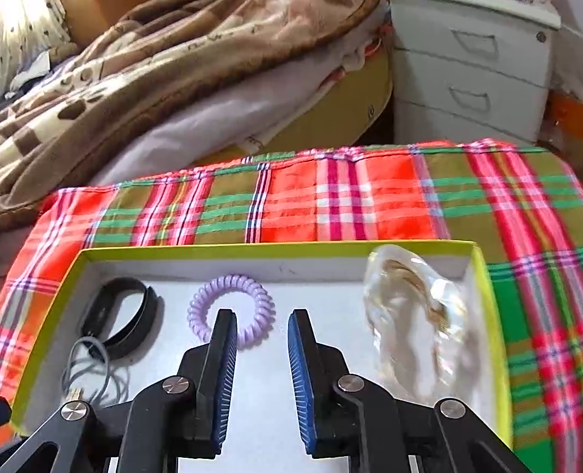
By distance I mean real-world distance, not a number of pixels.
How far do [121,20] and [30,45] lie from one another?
133.7 cm

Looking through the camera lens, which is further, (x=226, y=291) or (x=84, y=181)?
(x=84, y=181)

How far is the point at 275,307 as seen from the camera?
203mm

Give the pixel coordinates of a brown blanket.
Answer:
(98, 101)

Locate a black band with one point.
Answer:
(120,317)

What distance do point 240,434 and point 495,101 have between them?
78.2 cm

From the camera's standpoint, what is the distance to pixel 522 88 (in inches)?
21.35

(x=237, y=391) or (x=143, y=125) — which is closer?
(x=237, y=391)

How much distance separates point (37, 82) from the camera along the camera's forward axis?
1487mm

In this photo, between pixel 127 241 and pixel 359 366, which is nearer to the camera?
pixel 359 366

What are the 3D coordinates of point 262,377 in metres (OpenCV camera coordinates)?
(-0.015, 0.079, 0.175)

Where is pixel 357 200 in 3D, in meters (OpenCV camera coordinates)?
(0.050, -0.027, 0.247)

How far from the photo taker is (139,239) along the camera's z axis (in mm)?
263

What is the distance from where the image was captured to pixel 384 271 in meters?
0.165

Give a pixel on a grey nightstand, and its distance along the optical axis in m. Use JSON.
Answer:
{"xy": [469, 72], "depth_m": 0.606}

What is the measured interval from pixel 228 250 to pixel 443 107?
72.7 cm

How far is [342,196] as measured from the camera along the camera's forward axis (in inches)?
9.89

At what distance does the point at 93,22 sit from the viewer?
1391 millimetres

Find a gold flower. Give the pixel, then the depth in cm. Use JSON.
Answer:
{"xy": [94, 371], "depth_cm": 18.7}

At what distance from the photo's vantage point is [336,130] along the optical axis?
69.7 centimetres

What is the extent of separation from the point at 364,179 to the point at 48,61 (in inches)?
92.00

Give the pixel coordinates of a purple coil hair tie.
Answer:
(261, 299)
